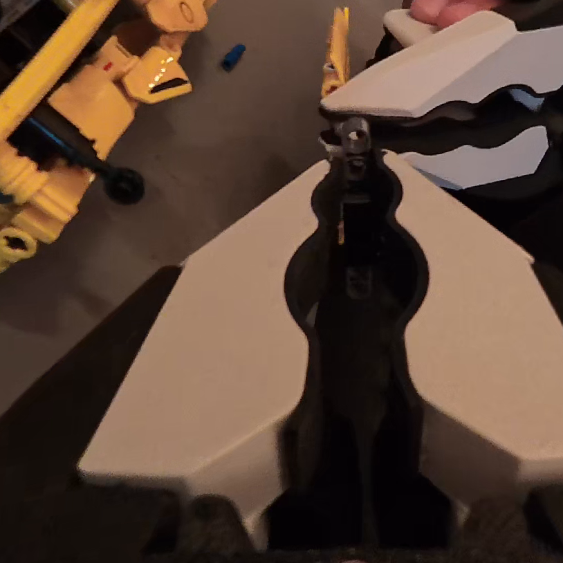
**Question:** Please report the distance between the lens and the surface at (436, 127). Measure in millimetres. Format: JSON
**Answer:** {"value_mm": 178}

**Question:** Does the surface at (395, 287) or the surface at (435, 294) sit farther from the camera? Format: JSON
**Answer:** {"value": "surface at (395, 287)"}

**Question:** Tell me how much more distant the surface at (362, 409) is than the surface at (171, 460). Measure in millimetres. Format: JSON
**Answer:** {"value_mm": 134}

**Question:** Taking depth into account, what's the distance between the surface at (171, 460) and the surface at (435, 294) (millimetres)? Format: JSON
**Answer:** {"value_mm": 45}

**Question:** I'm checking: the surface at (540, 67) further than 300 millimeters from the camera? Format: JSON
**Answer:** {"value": false}

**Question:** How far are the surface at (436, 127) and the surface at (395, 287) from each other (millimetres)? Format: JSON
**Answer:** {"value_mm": 92}

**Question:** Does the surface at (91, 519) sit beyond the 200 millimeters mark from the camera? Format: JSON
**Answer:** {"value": false}

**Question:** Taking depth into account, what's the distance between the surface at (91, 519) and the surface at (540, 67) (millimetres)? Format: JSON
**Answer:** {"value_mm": 176}

